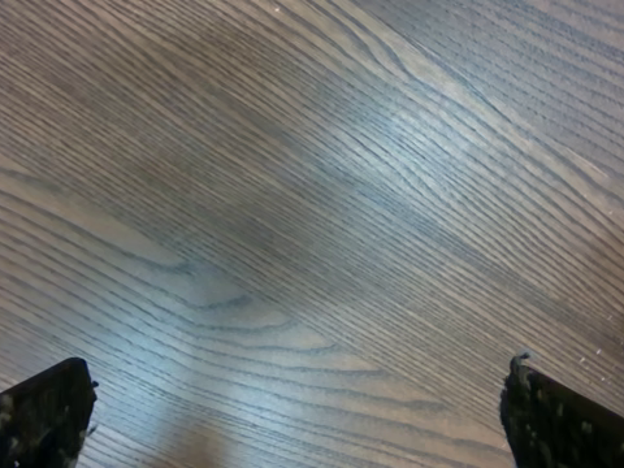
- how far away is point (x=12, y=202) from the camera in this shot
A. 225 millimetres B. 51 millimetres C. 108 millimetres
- A.
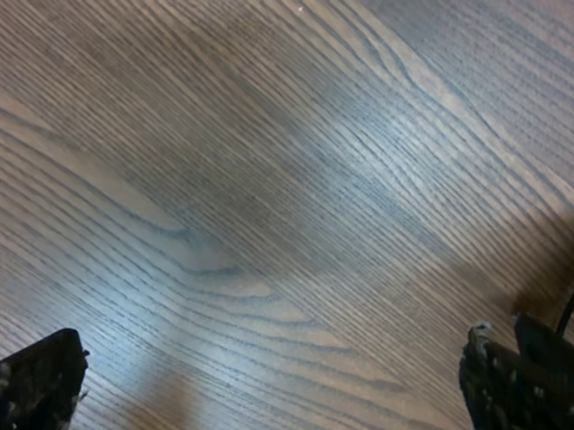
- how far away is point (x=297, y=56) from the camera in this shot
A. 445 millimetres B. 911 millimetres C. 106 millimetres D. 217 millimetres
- D.
